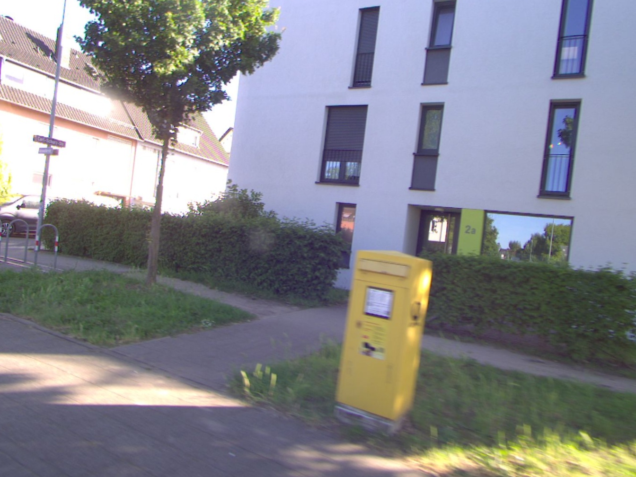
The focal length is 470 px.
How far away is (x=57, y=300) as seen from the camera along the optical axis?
6687 mm

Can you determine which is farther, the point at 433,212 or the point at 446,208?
the point at 433,212

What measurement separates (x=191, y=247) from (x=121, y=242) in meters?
2.78

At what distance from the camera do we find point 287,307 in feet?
29.8

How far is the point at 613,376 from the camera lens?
253 inches

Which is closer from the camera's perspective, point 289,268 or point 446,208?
point 289,268

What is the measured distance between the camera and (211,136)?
44487 mm

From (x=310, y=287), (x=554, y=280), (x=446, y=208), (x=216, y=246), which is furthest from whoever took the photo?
(x=446, y=208)

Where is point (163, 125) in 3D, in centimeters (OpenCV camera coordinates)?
(-279, -197, 847)

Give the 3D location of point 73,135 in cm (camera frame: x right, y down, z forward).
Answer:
(-1579, -640, 3015)

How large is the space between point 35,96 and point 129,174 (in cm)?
785

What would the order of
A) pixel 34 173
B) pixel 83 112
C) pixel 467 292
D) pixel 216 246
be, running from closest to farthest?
pixel 467 292 → pixel 216 246 → pixel 34 173 → pixel 83 112

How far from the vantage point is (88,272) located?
948 cm

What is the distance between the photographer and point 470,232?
12228 millimetres

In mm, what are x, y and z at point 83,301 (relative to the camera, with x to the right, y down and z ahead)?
(-3422, 887, 6773)

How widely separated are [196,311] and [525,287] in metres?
5.16

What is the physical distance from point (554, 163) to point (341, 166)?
19.3 feet

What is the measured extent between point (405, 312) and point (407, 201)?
989cm

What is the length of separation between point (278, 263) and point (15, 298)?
16.1 feet

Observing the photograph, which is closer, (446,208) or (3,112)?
(446,208)

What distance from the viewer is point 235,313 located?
280 inches

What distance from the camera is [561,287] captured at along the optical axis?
7.16m

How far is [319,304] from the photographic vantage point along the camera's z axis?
9270 millimetres
